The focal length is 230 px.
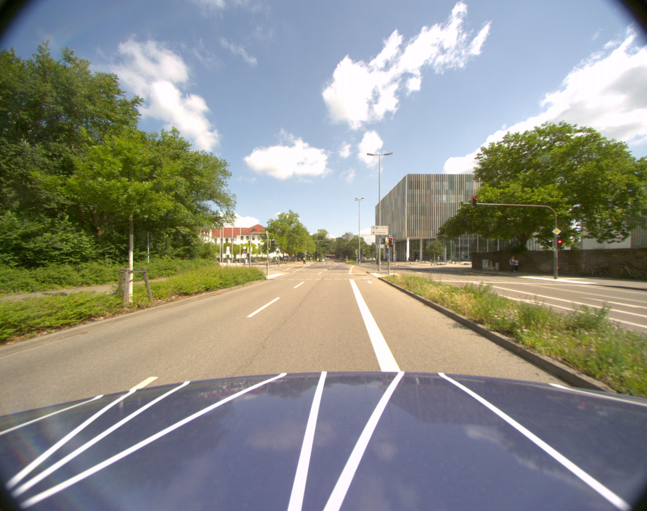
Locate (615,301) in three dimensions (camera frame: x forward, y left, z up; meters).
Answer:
(8.92, -11.45, -1.80)

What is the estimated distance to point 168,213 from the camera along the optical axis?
7.11 meters

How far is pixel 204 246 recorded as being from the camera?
76.5 ft

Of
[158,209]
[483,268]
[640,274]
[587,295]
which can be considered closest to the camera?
[158,209]

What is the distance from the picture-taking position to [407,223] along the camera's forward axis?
72.0 meters

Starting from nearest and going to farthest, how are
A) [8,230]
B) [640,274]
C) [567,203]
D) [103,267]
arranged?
[8,230]
[103,267]
[640,274]
[567,203]

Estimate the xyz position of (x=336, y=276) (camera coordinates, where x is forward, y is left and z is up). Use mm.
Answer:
(19708, -1065, -1803)

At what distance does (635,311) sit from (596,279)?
15.2m

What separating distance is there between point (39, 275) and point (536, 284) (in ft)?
84.0

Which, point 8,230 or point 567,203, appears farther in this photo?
point 567,203

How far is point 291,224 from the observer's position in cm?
5324

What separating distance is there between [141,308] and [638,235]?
218 feet

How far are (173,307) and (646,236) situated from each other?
65.9m

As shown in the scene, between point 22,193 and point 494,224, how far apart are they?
3238 cm

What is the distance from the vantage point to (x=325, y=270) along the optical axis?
30022mm

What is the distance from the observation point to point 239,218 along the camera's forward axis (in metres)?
34.1

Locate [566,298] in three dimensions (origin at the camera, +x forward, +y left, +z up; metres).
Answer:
(9.25, -9.89, -1.76)

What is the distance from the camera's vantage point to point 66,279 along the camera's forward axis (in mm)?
9986

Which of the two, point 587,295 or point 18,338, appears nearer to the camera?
point 18,338

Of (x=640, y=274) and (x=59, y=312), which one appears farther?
(x=640, y=274)

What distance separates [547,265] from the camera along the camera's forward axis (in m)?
22.3

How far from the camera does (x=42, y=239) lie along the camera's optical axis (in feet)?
33.0

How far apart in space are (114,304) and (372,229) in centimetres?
2081
